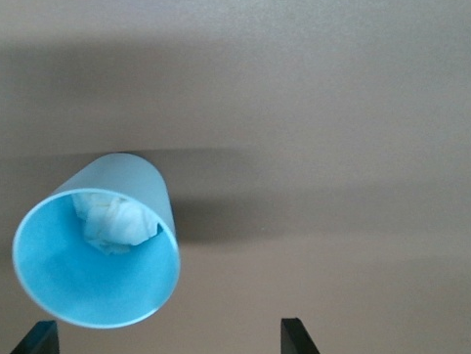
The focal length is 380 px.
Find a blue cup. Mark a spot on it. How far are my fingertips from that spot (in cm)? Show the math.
Where the fingertips would meet: pixel (171, 324), depth: about 16.4 cm
Blue cup: pixel (92, 287), depth: about 20.5 cm
Ahead = object depth - fingertip depth = 20.5 - 16.4 = 4.1 cm
Right of the fingertips: about -4.5 cm
Down from the fingertips: about -0.5 cm
Straight-line distance = sqrt(ahead^2 + right^2 + down^2) = sqrt(4.1^2 + (-4.5)^2 + (-0.5)^2) = 6.1 cm
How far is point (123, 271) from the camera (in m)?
0.219
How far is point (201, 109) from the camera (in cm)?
22.8
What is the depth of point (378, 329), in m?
0.298
